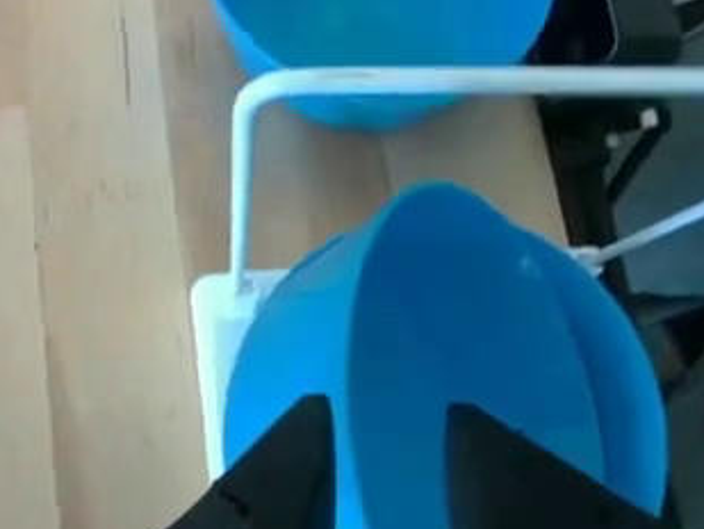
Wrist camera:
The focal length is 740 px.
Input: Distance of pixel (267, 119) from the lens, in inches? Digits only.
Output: 10.5
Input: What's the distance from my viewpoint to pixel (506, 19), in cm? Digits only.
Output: 25.5
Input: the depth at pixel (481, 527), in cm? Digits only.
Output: 8.6
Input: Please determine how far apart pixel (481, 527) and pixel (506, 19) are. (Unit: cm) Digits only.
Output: 20.7
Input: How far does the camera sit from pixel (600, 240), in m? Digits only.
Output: 0.283
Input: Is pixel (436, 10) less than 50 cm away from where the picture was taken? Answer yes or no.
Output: Yes
